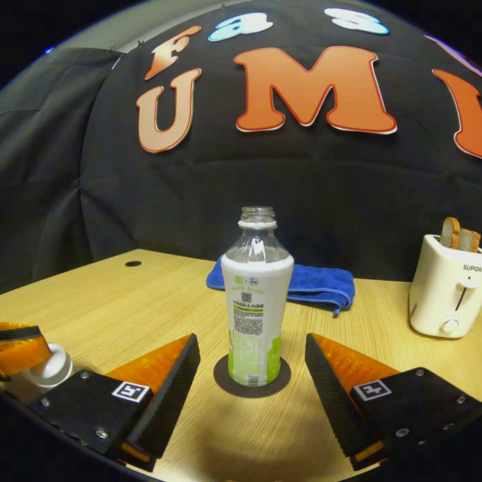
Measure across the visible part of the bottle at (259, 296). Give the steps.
Real size ≈ 4.6 cm
Opposite edges: (226, 296), (286, 296)
Apparent size = 286 − 226 = 60 px
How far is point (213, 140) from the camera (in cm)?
45.1
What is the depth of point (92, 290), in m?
0.380
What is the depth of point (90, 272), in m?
0.476
